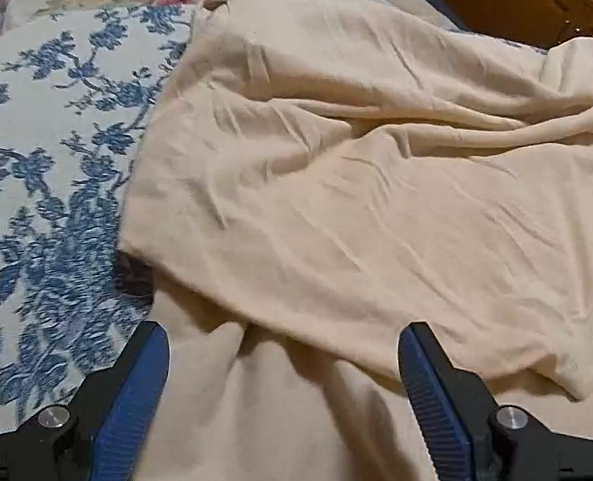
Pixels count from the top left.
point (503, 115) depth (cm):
24.1
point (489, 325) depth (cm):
15.7
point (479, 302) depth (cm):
16.6
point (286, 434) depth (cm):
11.9
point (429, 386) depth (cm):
9.3
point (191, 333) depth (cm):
13.1
